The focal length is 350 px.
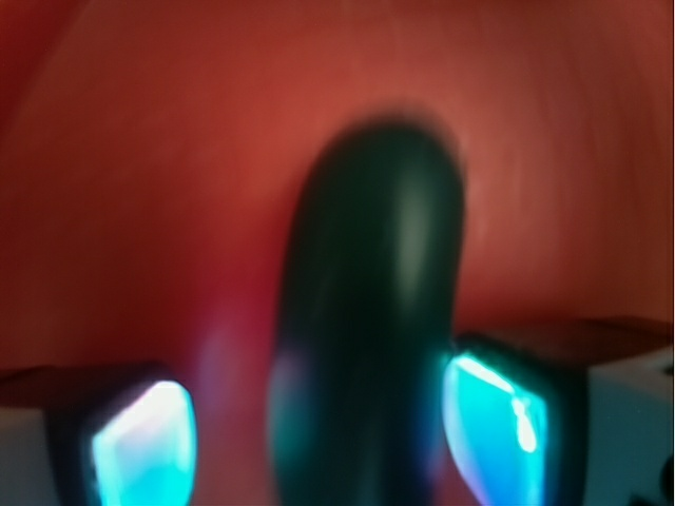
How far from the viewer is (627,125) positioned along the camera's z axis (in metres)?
0.072

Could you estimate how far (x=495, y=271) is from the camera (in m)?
0.071

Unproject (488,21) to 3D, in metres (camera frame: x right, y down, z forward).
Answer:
(0.036, -0.051, 0.070)

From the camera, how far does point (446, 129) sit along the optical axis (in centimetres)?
7.2

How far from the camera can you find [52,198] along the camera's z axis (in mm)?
72

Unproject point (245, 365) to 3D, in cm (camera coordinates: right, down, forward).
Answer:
(-1.6, 2.3, 7.4)

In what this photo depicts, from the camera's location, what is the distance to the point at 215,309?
74 millimetres

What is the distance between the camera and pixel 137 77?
0.071 meters

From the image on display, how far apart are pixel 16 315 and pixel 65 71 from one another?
2.19 inches

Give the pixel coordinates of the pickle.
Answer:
[374,295]

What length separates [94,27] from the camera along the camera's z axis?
0.069 m

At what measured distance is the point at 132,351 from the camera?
2.91 inches

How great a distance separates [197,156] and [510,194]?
0.220ft

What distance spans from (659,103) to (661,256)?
3.6 centimetres
